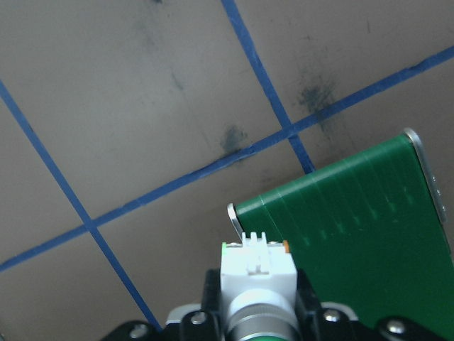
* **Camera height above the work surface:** 32.4 cm
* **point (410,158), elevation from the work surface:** 6.9 cm
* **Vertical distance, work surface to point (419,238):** 6.9 cm
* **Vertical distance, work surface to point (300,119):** 0.0 cm
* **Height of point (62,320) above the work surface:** 0.0 cm
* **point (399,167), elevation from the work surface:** 6.9 cm
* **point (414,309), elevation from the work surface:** 6.9 cm
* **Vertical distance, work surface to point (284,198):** 6.8 cm
